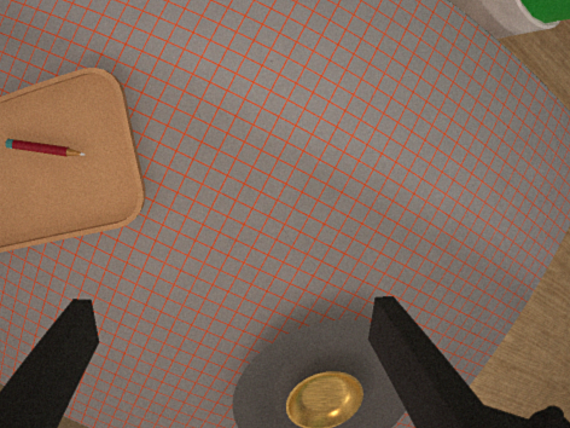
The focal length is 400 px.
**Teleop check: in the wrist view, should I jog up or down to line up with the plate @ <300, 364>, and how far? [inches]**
8.0 down

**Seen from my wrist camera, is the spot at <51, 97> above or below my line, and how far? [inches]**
3.3 up

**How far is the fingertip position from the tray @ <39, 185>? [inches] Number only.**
12.2

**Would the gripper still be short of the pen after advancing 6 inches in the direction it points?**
Yep

